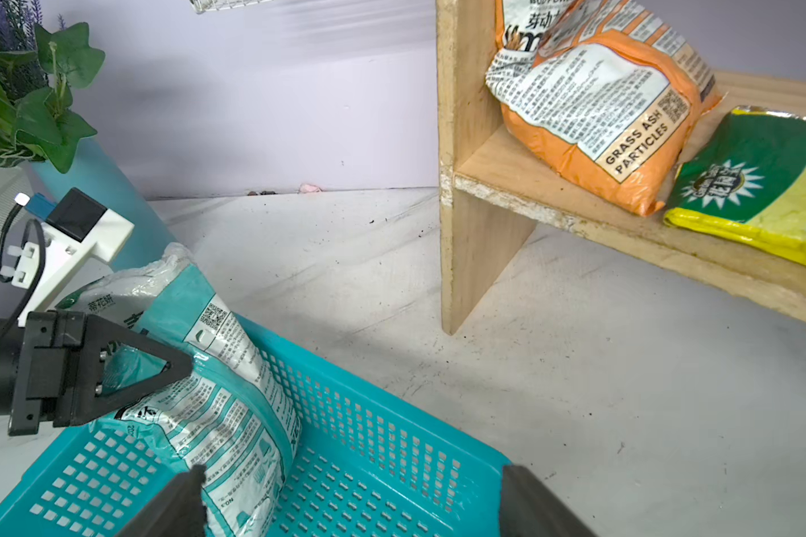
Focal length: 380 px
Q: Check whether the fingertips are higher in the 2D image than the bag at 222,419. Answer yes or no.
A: No.
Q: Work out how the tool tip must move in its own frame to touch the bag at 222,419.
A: Left: 0.095 m, down: 0.132 m, forward: 0.147 m.
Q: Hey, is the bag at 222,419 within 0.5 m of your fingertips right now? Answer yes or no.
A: Yes.
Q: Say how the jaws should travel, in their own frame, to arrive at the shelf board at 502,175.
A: Right: 0.108 m, up: 0.024 m, forward: 0.210 m.
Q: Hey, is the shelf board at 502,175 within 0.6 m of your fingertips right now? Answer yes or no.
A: Yes.
